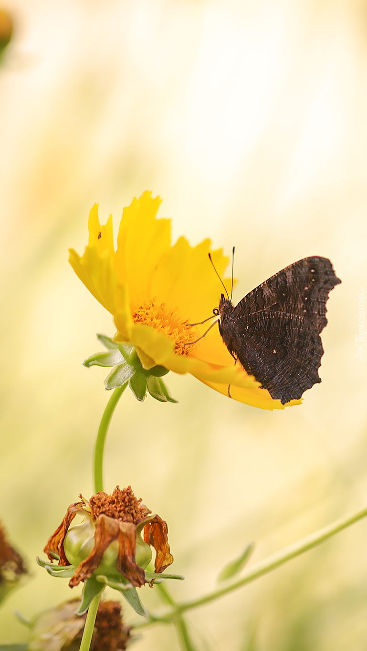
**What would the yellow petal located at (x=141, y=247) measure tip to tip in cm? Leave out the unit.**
2.4

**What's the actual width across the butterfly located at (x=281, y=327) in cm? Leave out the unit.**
3.2

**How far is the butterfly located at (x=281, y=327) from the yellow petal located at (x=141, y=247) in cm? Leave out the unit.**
4.2

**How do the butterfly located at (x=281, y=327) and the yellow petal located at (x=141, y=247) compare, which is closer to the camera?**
yellow petal

